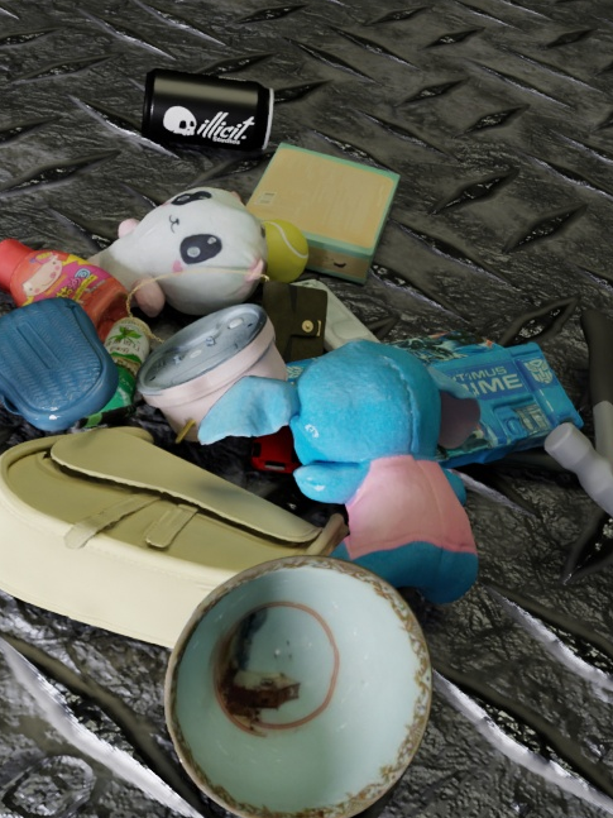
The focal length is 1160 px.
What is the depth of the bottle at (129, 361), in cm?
98.2
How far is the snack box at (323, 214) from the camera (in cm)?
124.6
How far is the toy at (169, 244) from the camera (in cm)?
108.4
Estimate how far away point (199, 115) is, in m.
1.305
